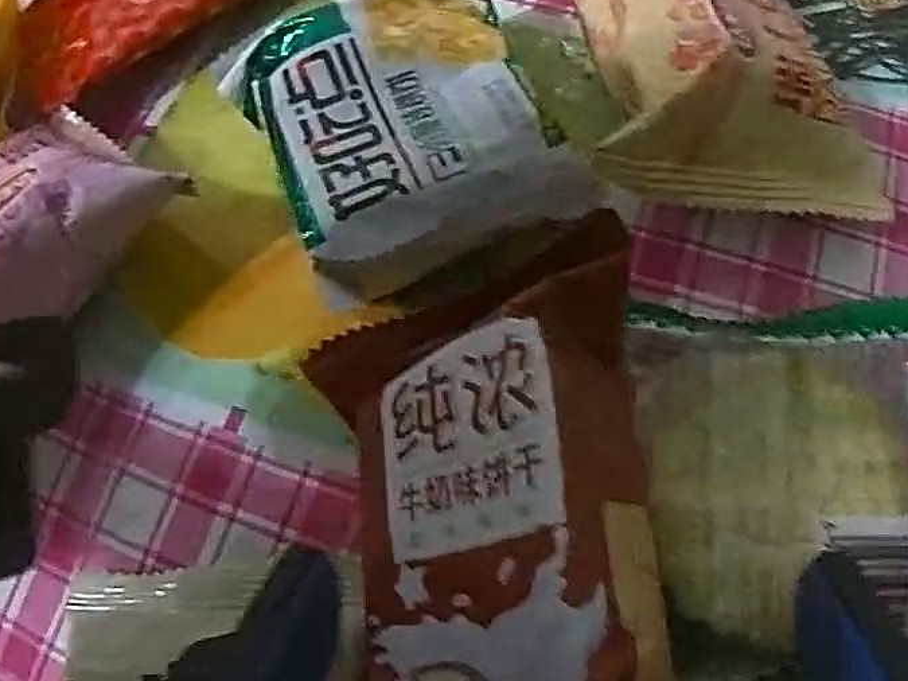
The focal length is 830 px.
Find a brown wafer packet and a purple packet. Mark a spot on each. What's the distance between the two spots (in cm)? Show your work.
Brown wafer packet: at (518, 650), depth ≈ 10.4 cm
Purple packet: at (32, 225), depth ≈ 13.4 cm
Gap across the image ≈ 11.3 cm
Depth gap = 13.4 - 10.4 = 3.0 cm
Total distance = √(gap across the image² + depth gap²) = √(11.3² + 3.0²) = 11.7 cm
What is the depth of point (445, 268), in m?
0.165
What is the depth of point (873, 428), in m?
0.134
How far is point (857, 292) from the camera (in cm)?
16.9
